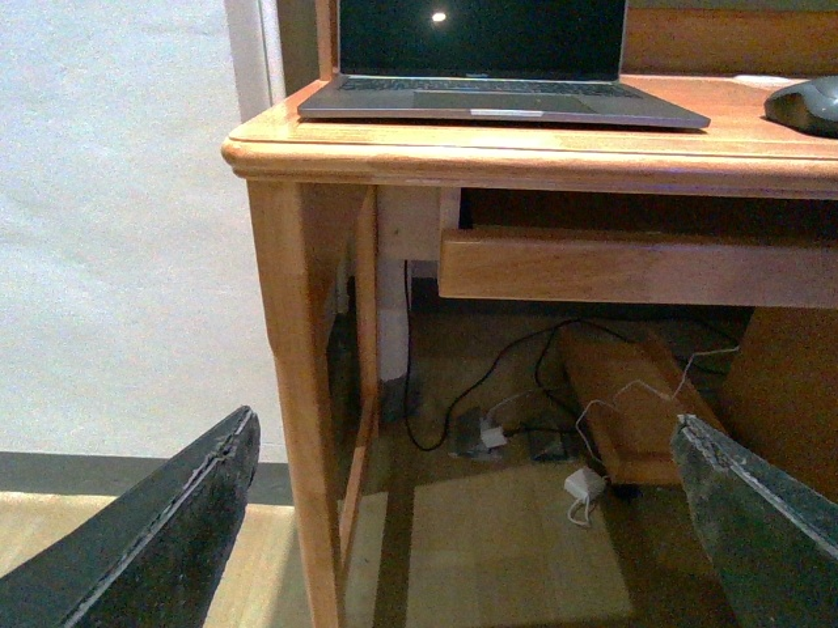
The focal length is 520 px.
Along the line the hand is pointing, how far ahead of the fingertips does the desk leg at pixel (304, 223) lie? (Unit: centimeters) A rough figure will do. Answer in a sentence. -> The approach depth from the fingertips to the desk leg at pixel (304, 223) is about 28 cm.
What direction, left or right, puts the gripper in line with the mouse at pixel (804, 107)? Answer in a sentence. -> Measured against the claw, the mouse at pixel (804, 107) lies right.
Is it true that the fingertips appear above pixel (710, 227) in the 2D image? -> No.
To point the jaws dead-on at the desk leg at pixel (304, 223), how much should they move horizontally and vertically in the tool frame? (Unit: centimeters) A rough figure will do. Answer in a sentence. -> The in-plane displacement from the gripper axis to the desk leg at pixel (304, 223) amounts to 9 cm left and 6 cm down.
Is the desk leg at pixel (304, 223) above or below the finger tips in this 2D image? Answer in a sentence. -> In the 2D image, the desk leg at pixel (304, 223) is above the finger tips.
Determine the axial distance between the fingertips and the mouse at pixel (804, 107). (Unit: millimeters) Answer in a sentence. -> Only counting the approach direction, the mouse at pixel (804, 107) is forward of the fingertip plane by 334 mm.
